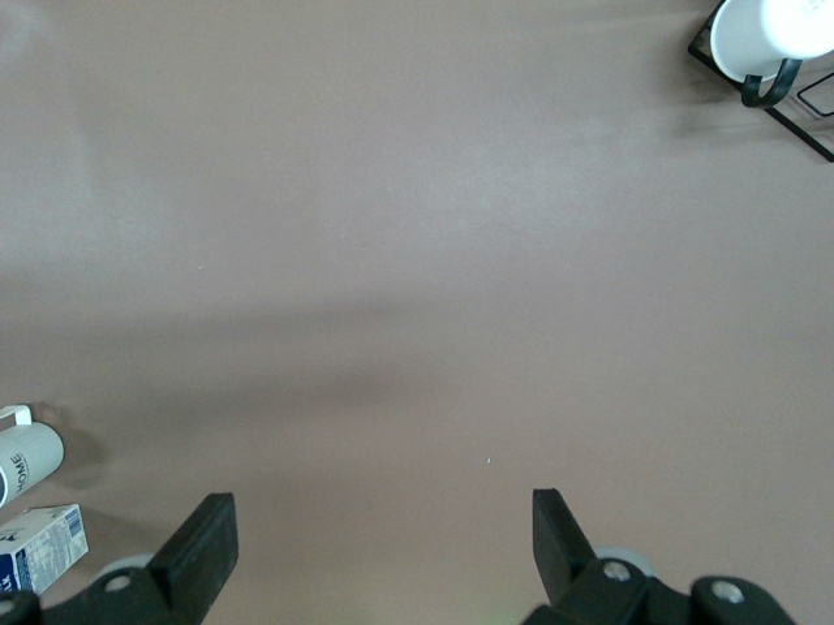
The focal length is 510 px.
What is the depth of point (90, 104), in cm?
59.2
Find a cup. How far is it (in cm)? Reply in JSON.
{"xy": [26, 458], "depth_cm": 59.7}
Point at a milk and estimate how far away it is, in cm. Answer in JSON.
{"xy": [41, 548], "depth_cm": 60.0}
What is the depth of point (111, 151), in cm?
60.0
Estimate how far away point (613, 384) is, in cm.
63.3
